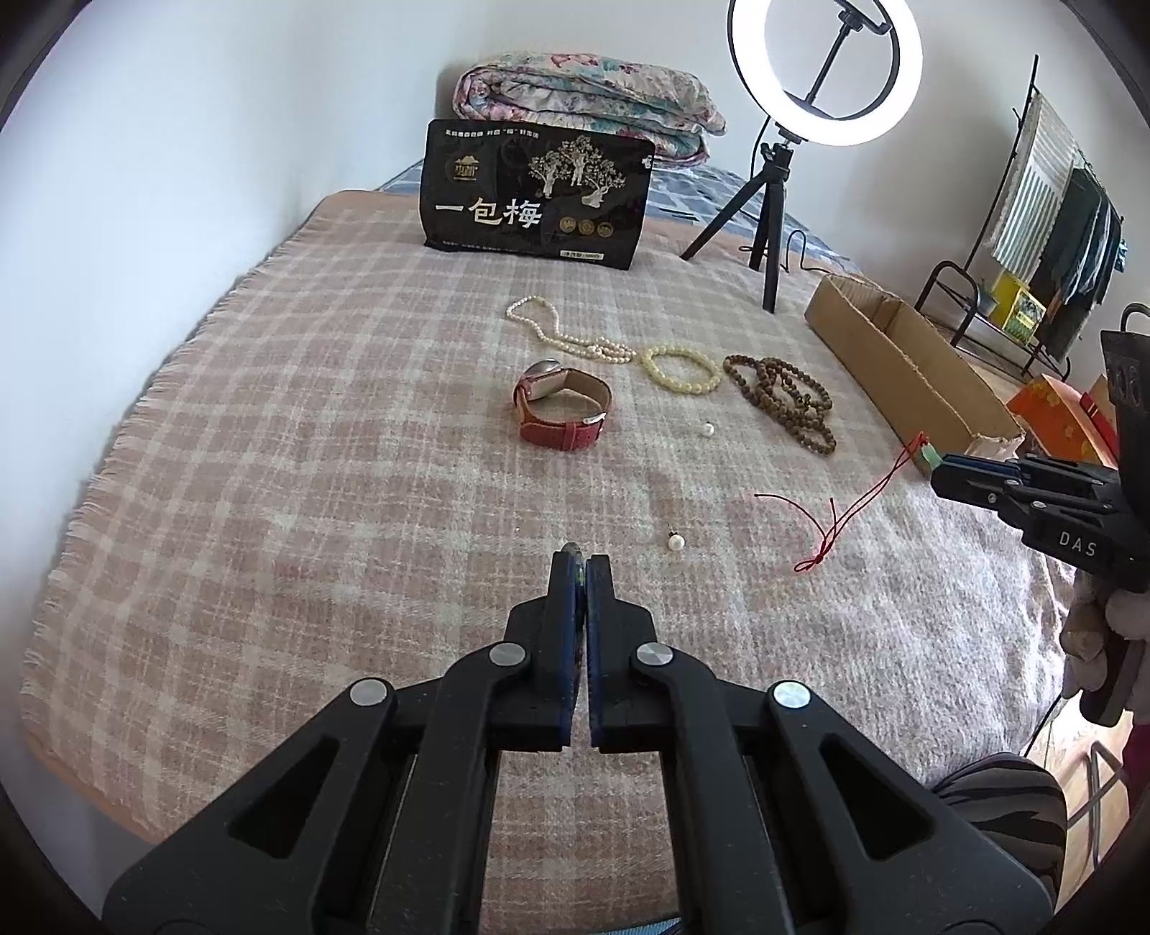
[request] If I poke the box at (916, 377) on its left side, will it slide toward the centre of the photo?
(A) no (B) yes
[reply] A
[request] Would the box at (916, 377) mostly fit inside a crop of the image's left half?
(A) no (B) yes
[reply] A
